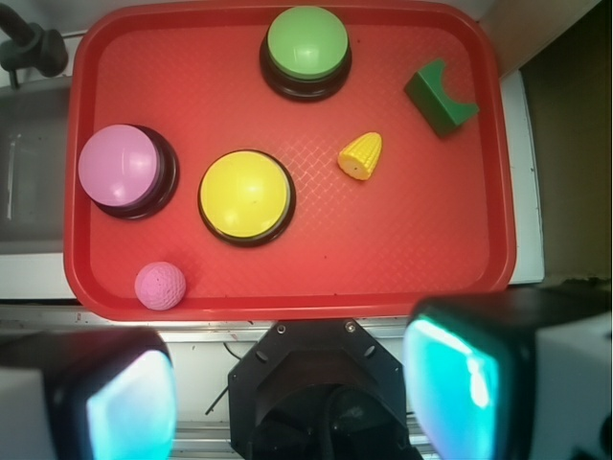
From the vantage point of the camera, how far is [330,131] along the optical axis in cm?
29.7

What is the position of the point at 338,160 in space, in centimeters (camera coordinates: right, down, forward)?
(4.2, -6.6, 27.9)

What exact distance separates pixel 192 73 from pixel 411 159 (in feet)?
0.741

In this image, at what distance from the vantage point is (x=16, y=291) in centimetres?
28.3

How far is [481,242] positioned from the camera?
0.294 m

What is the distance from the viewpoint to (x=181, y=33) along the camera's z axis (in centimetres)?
30.0

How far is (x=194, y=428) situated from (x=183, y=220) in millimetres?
190

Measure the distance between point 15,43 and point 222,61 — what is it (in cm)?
19.7

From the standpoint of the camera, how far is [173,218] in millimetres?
287

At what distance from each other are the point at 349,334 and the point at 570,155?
26.1 centimetres

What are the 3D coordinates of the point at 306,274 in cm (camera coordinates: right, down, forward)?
(1.3, 3.6, 28.7)

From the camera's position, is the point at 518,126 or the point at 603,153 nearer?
the point at 603,153

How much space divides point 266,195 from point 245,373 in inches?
5.89

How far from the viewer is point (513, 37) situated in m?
0.261

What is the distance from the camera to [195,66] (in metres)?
0.298

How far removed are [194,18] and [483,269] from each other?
36.9 cm

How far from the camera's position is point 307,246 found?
28.9cm

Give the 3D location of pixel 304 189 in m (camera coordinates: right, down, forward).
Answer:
(0.012, -0.042, 0.293)

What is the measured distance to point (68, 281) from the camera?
268 millimetres

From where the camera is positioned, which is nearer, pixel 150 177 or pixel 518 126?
pixel 150 177

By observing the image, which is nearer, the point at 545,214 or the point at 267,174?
the point at 267,174
